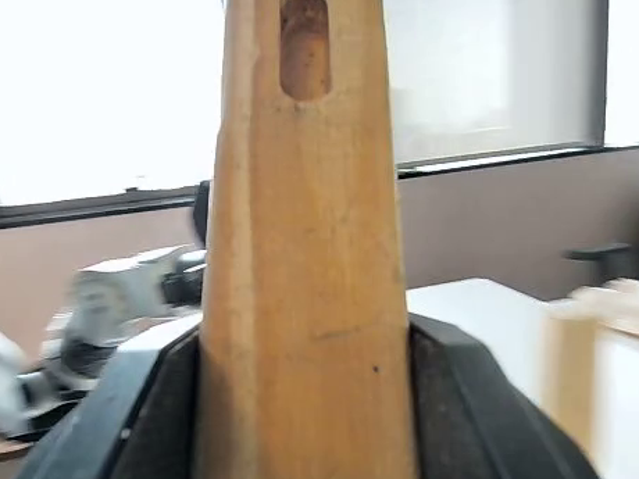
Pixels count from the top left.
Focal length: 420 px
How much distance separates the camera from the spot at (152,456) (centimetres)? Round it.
6 cm or so.
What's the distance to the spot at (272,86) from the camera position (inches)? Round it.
Approximately 4 in.
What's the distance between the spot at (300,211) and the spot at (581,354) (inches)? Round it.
Straight line: 9 in.
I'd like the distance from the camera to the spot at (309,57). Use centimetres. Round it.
I'd estimate 10 cm.
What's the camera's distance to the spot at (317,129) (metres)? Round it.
Its depth is about 0.09 m.
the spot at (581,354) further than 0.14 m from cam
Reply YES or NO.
YES
